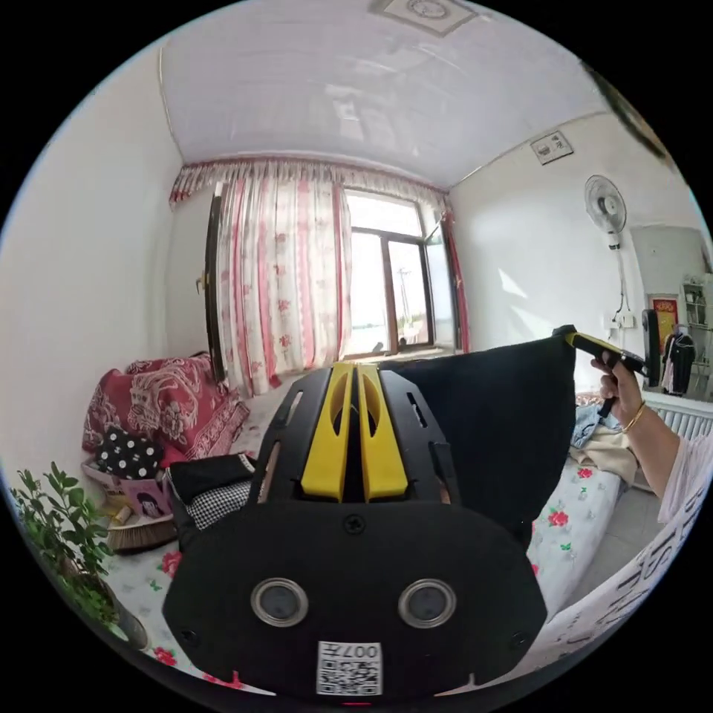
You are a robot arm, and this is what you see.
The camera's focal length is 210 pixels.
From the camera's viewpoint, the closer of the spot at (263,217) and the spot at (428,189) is the spot at (263,217).
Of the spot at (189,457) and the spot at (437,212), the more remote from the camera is the spot at (437,212).
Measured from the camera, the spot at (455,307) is 2.57 metres away.
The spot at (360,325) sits 2.58 metres from the camera.
